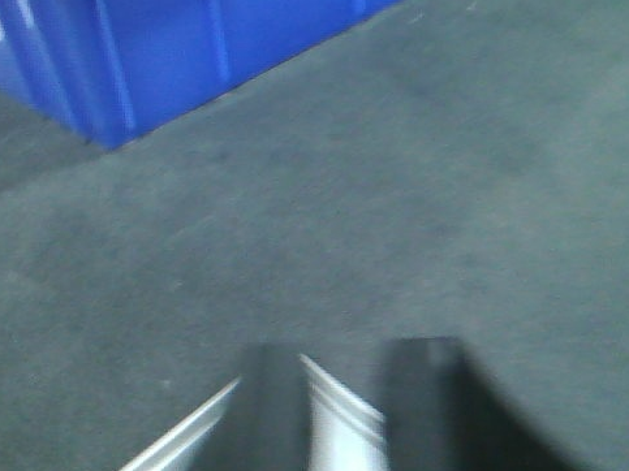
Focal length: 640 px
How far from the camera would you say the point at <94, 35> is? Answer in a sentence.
From the viewpoint of this photo, the point at <94, 35> is 46 centimetres away.
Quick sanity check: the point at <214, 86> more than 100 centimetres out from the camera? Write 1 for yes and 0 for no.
0
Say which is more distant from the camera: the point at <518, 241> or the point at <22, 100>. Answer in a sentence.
Checking the point at <518, 241> against the point at <22, 100>, the farther from the camera turns out to be the point at <22, 100>.
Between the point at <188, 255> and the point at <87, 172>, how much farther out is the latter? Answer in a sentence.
The point at <87, 172> is more remote from the camera than the point at <188, 255> by 9 centimetres.
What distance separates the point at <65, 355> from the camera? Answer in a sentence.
In this image, the depth of the point at <65, 355> is roughly 36 centimetres.
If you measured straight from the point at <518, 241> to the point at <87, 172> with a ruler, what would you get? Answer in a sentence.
The distance of the point at <518, 241> from the point at <87, 172> is about 33 centimetres.
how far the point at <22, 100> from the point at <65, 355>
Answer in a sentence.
The estimated distance from the point at <65, 355> to the point at <22, 100> is 32 centimetres.
